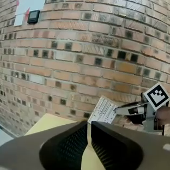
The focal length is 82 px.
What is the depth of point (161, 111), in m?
0.207
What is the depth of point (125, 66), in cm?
43.2
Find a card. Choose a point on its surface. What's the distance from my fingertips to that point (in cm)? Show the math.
Where the fingertips would meet: at (93, 120), depth ≈ 11.0 cm
Card: at (103, 109), depth ≈ 32.8 cm
Forward = object depth - fingertip depth = 32.8 - 11.0 = 21.8 cm
Right of the fingertips ≈ 5.7 cm
Down from the fingertips ≈ 5.8 cm
Total distance = √(forward² + right² + down²) = √(21.8² + 5.7² + 5.8²) = 23.3 cm
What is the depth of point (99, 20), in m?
0.381
